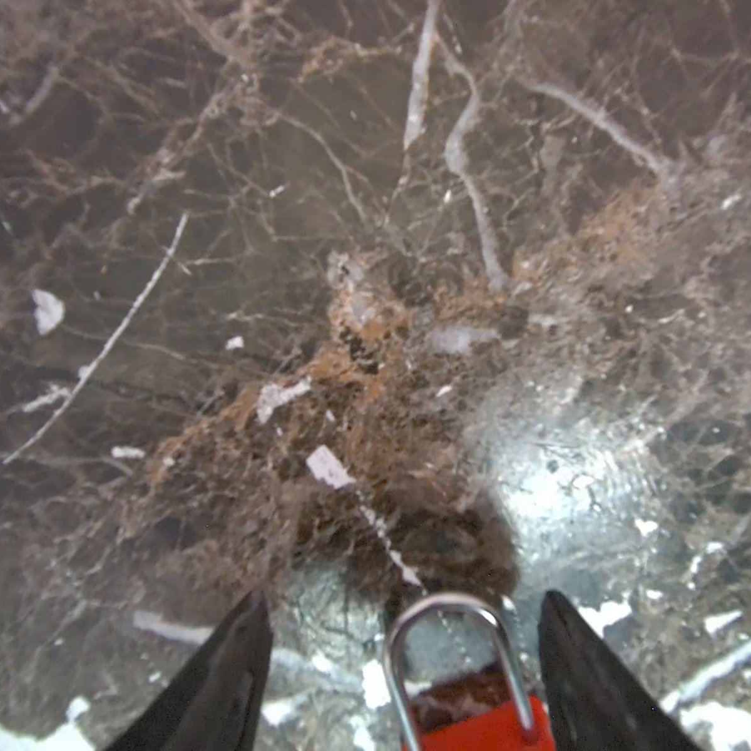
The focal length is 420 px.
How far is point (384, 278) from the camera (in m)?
0.10
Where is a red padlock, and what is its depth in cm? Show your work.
Position in the image: (514, 721)
Edge pixels: (392, 700), (517, 666)
Size in the image = √((517 − 392)² + (700 − 666)²) = 130 px
True size ≈ 3.3 cm
Depth = focal length × true size / size in the image = 420 × 3.3 / 130 = 10.7 cm
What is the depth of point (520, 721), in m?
0.10
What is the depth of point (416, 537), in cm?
10.3
